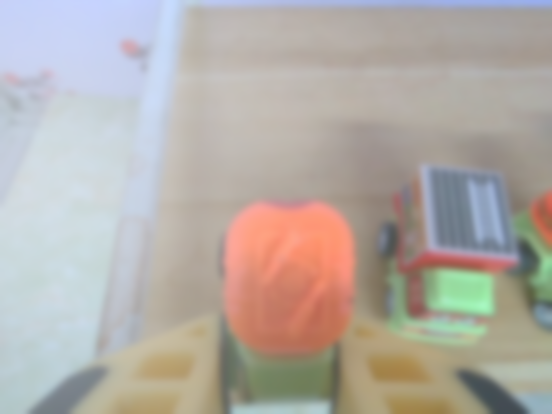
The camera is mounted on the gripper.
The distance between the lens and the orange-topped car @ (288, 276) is 61 mm.
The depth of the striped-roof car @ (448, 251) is 94 mm.
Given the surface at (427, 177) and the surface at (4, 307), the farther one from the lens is the surface at (4, 307).
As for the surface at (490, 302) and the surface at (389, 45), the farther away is the surface at (389, 45).
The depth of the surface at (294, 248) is 61 mm.
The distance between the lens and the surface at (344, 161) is 149 mm.
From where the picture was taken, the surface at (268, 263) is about 61 mm away.
